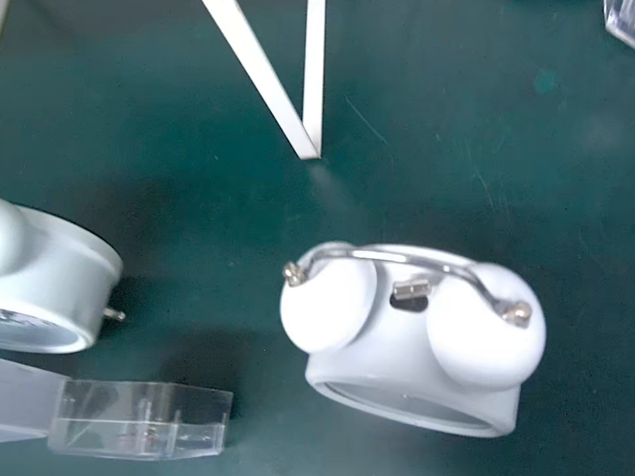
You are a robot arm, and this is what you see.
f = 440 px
Could you tell me how far apart the spot at pixel <461, 197> and the spot at pixel <129, 325> really are?
=> It's about 0.208 meters.
Could you tell me how far apart the spot at pixel <297, 278> and the spot at pixel <291, 156> really are?
=> It's about 0.150 meters.
Could you tell me how far apart the spot at pixel <62, 26> and the spot at pixel <175, 244> really are?
=> It's about 0.225 meters.
Which object, the spot at pixel <297, 278> or the spot at pixel <593, 125>, has more distance to the camera?
=> The spot at pixel <593, 125> is the more distant one.
Find the depth of the spot at pixel <291, 156>.
=> The camera is 0.283 meters from the spot at pixel <291, 156>.
